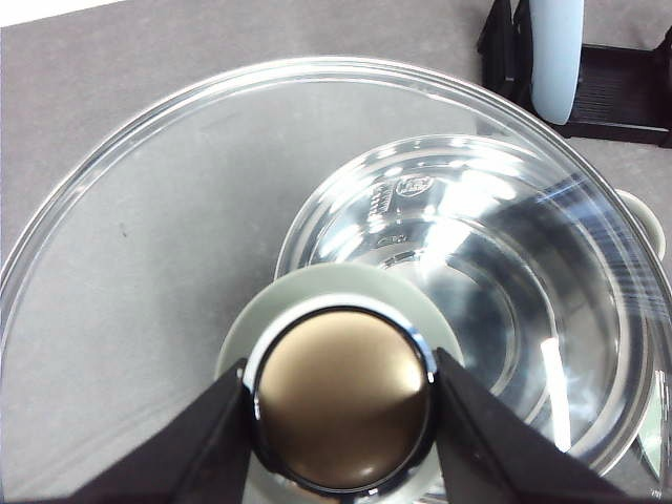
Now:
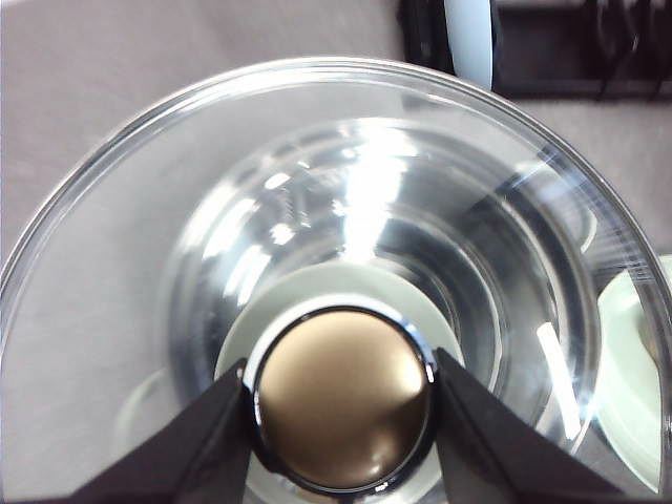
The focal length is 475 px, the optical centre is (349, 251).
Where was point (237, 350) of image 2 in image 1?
moved
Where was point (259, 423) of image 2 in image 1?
moved
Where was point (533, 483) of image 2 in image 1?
on the gripper
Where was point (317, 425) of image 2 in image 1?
on the gripper
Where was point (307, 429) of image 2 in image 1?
on the gripper
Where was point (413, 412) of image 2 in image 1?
on the gripper
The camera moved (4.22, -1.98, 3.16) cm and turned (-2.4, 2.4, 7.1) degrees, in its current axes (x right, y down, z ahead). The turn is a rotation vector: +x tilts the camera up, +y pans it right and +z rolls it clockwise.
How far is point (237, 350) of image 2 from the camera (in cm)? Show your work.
Match in image 1: it moved, so can't triangulate
Estimated depth ≈ 12.8 cm
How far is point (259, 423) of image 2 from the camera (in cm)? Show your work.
Match in image 1: it moved, so can't triangulate
Estimated depth ≈ 10.4 cm
